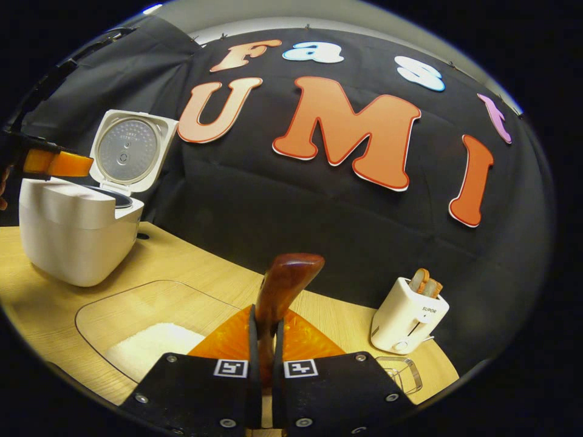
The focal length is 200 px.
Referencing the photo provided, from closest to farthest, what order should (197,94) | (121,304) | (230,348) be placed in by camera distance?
(230,348) → (121,304) → (197,94)

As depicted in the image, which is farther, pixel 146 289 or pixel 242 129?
pixel 242 129

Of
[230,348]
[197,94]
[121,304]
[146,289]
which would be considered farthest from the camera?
[197,94]

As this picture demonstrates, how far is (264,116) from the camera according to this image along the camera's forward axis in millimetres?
470

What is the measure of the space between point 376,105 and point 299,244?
48.4 cm

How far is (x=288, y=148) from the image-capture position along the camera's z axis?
468mm

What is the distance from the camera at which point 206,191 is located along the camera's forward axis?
53.5 cm

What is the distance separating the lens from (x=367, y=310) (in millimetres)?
499

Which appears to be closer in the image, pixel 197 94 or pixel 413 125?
pixel 413 125

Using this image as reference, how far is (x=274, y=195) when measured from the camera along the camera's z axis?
50.0 cm

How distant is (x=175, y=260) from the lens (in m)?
0.463

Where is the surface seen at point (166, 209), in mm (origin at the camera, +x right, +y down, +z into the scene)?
(-446, -39, 594)

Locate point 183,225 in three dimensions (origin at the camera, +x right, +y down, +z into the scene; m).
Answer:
(-0.365, 0.026, 0.586)

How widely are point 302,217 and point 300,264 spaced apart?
409 mm

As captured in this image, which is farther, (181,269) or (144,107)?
(144,107)

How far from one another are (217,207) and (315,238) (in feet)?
0.979

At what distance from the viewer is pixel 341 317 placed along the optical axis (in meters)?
0.430

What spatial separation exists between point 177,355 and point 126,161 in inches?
20.60

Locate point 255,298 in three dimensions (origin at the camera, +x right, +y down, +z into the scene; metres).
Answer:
(-0.080, 0.216, 0.419)

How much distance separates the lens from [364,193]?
454 mm

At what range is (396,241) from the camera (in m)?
0.459

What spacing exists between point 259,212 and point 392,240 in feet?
1.195

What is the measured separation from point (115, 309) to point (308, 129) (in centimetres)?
60.1
